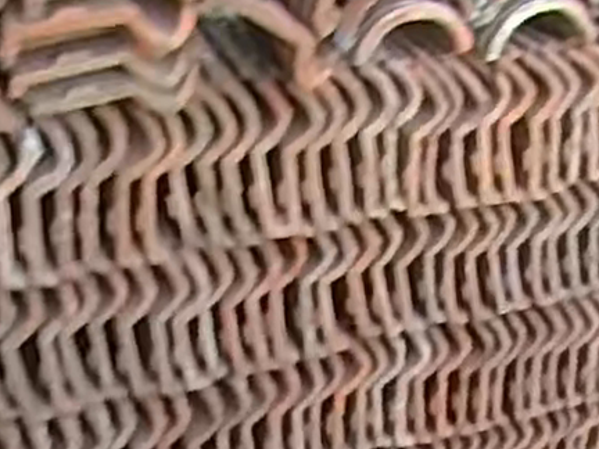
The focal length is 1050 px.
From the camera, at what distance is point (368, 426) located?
1734 millimetres

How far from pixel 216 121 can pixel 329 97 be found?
15.7cm

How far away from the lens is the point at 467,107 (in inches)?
57.82

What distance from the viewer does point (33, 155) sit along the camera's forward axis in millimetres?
1300

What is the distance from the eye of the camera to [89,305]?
4.698ft

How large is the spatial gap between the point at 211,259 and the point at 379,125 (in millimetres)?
298

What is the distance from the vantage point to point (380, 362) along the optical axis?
1.673 metres

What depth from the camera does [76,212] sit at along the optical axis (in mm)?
1339

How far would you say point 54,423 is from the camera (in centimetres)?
152.3

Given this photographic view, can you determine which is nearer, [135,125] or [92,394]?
[135,125]

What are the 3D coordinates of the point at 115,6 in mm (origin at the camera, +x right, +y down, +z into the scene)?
(-207, -246, 1183)

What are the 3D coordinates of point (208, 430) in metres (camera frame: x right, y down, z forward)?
(-0.136, 0.310, 1.610)

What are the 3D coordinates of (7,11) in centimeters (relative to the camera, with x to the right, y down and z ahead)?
(-32.5, -23.8, 118.1)

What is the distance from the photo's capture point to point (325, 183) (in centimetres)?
146.6

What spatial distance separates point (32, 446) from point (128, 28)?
651 millimetres

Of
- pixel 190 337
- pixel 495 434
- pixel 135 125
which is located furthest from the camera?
pixel 495 434

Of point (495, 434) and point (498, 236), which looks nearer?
point (498, 236)

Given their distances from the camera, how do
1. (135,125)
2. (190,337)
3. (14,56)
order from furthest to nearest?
(190,337) → (135,125) → (14,56)

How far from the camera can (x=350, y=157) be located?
1447 mm

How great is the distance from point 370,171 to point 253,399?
406mm

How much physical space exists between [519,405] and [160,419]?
2.135ft

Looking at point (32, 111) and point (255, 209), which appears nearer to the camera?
point (32, 111)

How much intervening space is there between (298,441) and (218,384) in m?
0.200
